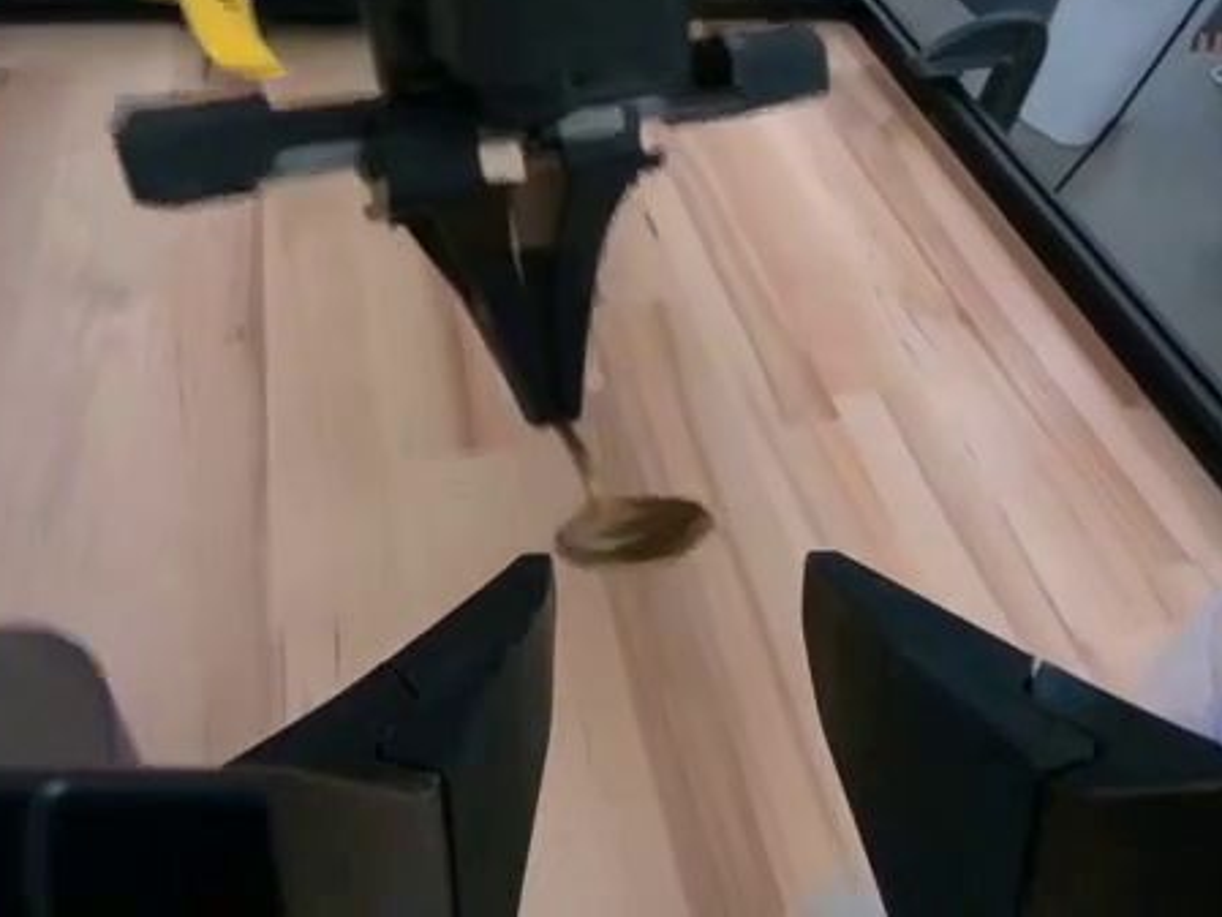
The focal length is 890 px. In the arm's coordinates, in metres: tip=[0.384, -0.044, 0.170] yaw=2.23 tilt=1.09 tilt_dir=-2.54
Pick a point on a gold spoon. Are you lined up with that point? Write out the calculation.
Gold spoon: at (624, 526)
Spot straight below the gripper: below the image
Gap right in the image: about 0.003 m
Gap up in the image: about 0.070 m
Image right, in the arm's axes = (cos(yaw), sin(yaw)) = (cos(2.23), sin(2.23)) = (-0.612, 0.790)
Image up, in the arm's axes = (-sin(yaw), cos(yaw)) = (-0.790, -0.612)
Move = gap right * image right + gap up * image up = 0.003 * (-0.612, 0.790) + 0.070 * (-0.790, -0.612) = (-0.057, -0.040) m
New position = tip + move = (0.384, -0.044) + (-0.057, -0.040) = (0.327, -0.084) m
Distance to move = sqrt((-0.057)^2 + (-0.040)^2) = 0.070 m
Lined up (within 0.02 m)? 0.070 >= 0.02, so no
